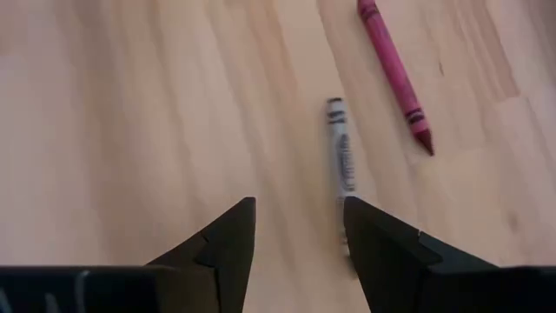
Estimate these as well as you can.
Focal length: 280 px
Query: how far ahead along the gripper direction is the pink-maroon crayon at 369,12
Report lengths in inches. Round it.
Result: 3 in
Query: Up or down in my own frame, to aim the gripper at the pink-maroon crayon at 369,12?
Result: up
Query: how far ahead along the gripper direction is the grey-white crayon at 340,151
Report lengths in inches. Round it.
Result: 2 in
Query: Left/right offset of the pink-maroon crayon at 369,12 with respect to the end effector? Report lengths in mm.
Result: right by 41 mm
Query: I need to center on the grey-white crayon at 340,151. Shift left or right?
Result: right
